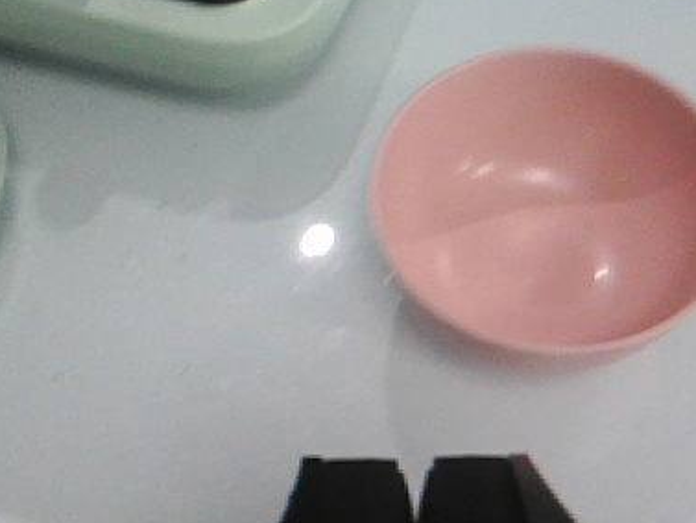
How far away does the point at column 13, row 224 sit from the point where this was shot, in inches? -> 15.6
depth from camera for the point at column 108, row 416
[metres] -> 0.349
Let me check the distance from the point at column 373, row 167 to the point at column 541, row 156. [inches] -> 3.0
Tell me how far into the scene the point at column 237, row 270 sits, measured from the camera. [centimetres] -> 38.2
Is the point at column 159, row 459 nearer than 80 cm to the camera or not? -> Yep.
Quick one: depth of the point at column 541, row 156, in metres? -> 0.366
